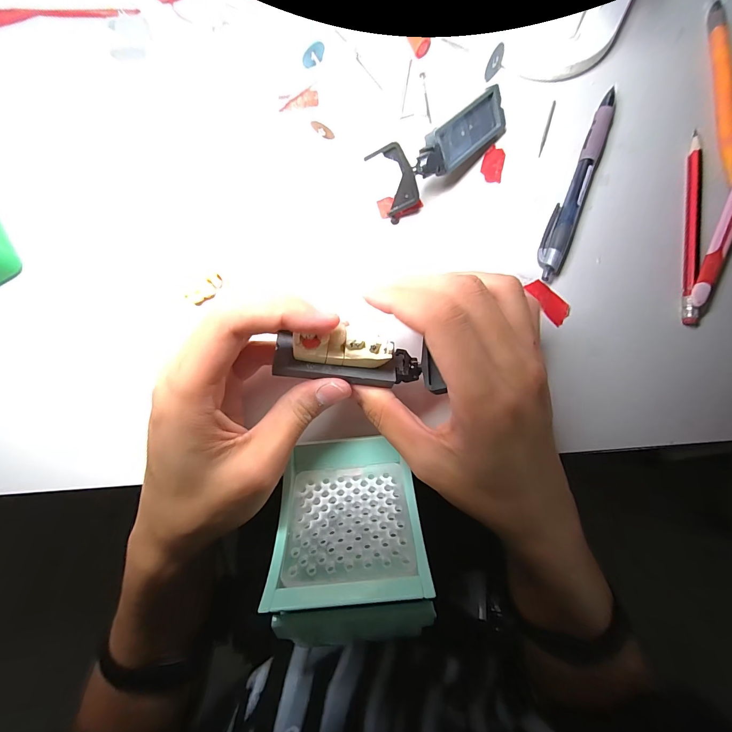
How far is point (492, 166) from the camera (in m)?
0.23
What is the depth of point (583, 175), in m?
0.22
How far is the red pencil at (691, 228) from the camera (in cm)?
22.0
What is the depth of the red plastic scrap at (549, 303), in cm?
22.1
